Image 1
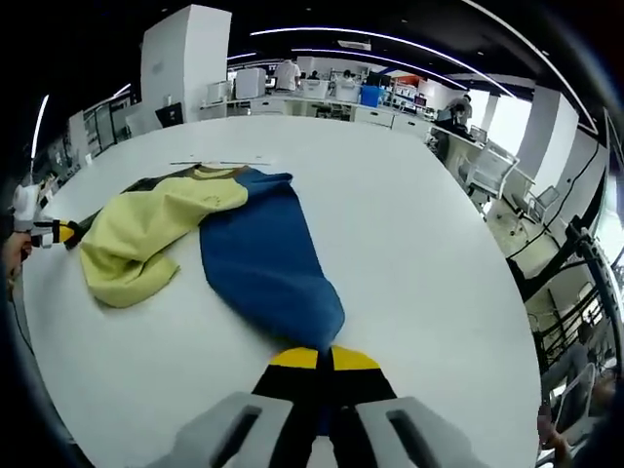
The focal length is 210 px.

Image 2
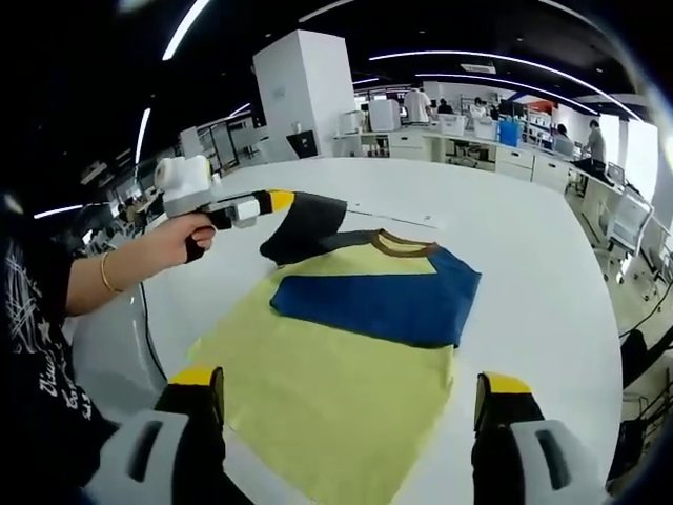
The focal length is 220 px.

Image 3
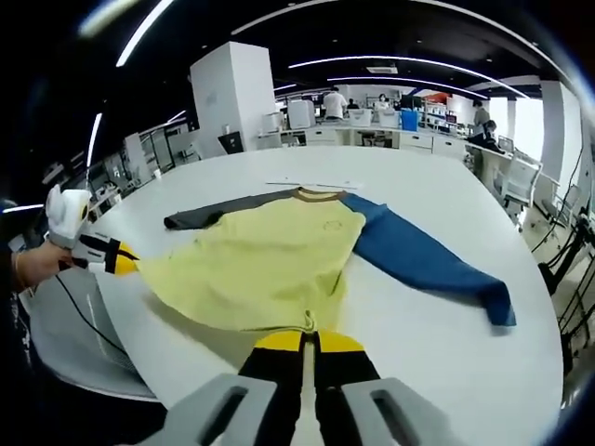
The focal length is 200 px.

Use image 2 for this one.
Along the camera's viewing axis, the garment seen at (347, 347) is 274 millimetres out.
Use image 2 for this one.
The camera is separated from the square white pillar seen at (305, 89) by 2092 millimetres.
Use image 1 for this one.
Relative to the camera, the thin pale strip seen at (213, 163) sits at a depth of 382 millimetres.
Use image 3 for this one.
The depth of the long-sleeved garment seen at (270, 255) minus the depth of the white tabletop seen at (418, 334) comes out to 117 millimetres.
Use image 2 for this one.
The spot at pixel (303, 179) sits 930 millimetres from the camera.
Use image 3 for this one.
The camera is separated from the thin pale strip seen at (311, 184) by 542 millimetres.
